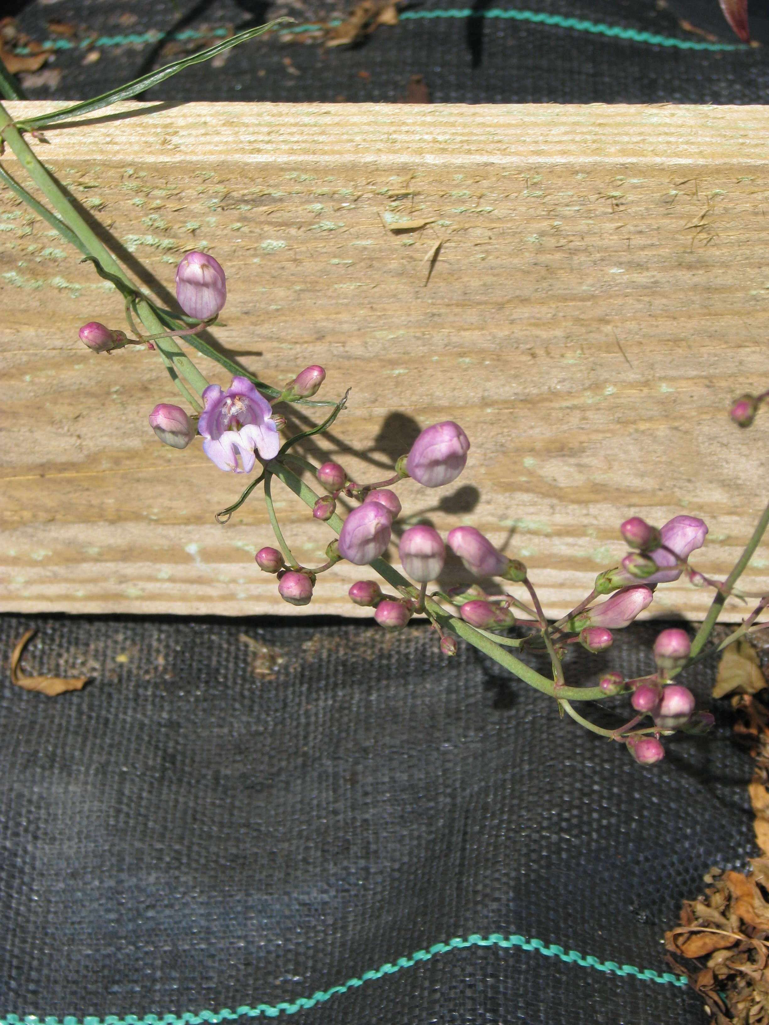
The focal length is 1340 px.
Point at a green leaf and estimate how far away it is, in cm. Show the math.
Position in the image: (146, 81)
Edges: (27, 130), (291, 18)
Apparent size = sqrt((291 - 27)^2 + (130 - 18)^2) = 287 px
Actual size: about 7.8 cm
Depth = focal length * actual size / apparent size = 1340 * 7.8 / 287 = 36.4 cm
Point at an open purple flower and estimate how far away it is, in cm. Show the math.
Position in the image: (237, 426)
Edges: (233, 377), (249, 473)
Apparent size = sqrt((249 - 233)^2 + (473 - 377)^2) = 97 px
Actual size: about 2.6 cm
Depth = focal length * actual size / apparent size = 1340 * 2.6 / 97 = 35.9 cm
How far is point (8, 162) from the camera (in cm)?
36.9
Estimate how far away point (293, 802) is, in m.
0.483
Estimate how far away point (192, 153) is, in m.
0.360
